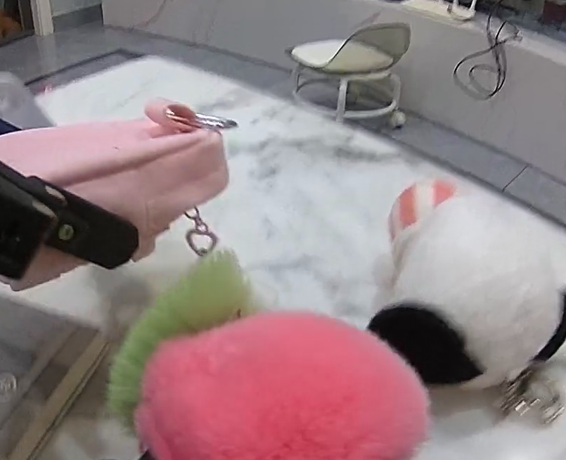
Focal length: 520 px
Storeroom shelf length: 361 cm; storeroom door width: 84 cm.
Input: From the camera, how far is the pouch at (133,176)? Round it. Use a full sentence.
Output: Measured from the camera, the pouch at (133,176) is 19 centimeters away.
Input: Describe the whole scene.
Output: A white marble-look surface holds a fluffy pink item with a green tuft and a white and black plush toy, with a pink zippered pouch at the left beside black gripper parts. Behind the table there is a low chair with a white seat on a grey tiled floor. A dark cable hangs against the pale wall in the background.
Input: distance camera the white plush toy at (477,296)
Round it. Use a full sentence.
Output: The camera depth at the white plush toy at (477,296) is 20 centimeters.
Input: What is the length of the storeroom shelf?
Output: The storeroom shelf is 361 cm long.
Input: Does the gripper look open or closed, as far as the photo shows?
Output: Can't tell for sure
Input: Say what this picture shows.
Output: A pink pouch and some fluffy plush items are on or above a white marble-look table, with dark gripper parts at the left edge.
